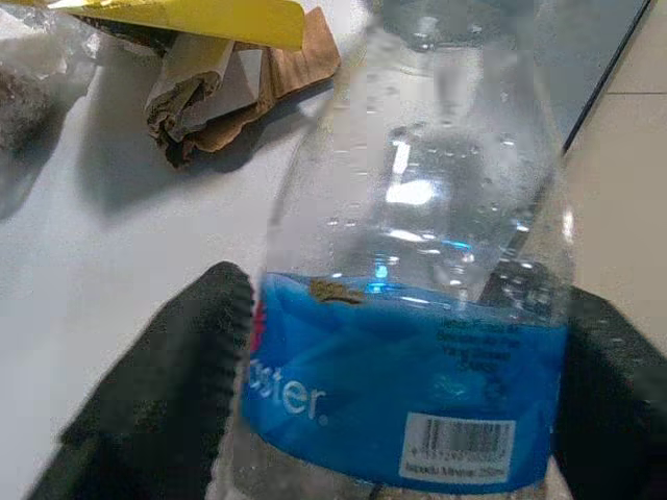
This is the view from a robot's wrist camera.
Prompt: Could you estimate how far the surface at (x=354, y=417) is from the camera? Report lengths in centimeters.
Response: 6.3

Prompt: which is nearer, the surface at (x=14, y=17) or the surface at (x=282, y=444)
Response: surface at (x=282, y=444)

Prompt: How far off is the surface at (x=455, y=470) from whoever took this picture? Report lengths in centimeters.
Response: 6.2

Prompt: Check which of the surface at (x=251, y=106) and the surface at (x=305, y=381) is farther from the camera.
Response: surface at (x=251, y=106)

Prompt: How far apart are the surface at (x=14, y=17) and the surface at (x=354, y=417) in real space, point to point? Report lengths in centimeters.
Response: 21.3

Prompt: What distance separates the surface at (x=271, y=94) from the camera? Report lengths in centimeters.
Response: 14.2

